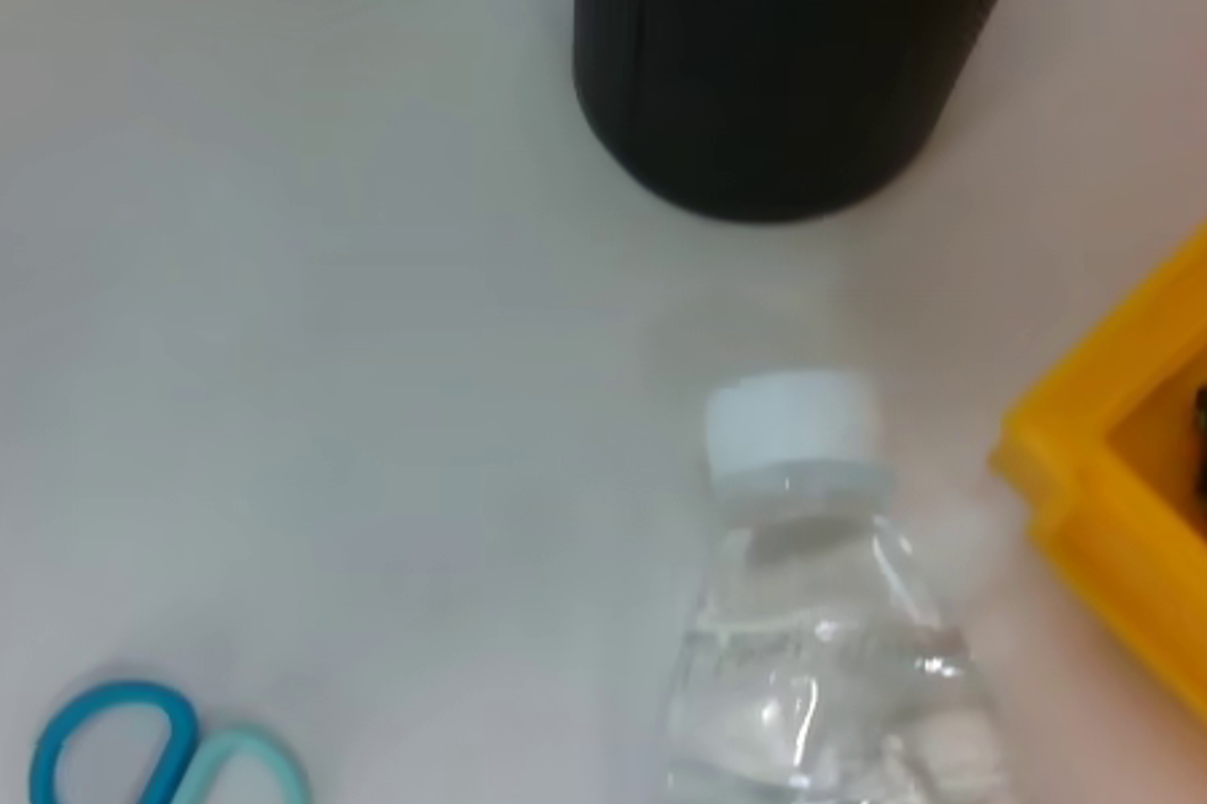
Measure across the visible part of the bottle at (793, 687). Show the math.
Real size ≈ 5.3 cm
Opposite edges: (671, 687), (983, 687)
Apparent size = 983 − 671 = 312 px
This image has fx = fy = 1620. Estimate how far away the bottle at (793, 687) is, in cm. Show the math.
Depth = focal length × real size / apparent size = 1620 × 5.3 / 312 = 27.5 cm
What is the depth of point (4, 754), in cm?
30.5
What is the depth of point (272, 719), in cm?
30.5
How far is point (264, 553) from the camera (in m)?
0.316
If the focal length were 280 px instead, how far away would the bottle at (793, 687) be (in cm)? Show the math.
Depth = focal length × real size / apparent size = 280 × 5.3 / 312 = 4.8 cm
